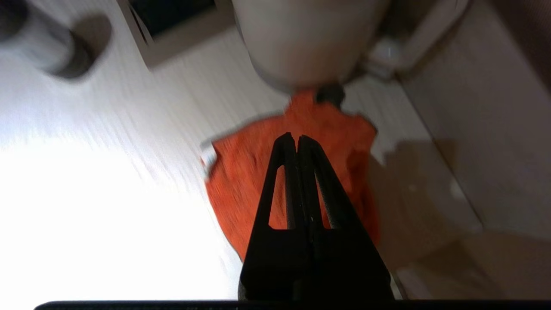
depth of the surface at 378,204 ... 34 cm
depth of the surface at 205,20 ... 40 cm
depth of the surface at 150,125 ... 39 cm
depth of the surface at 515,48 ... 18 cm
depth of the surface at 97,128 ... 39 cm
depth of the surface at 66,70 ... 38 cm
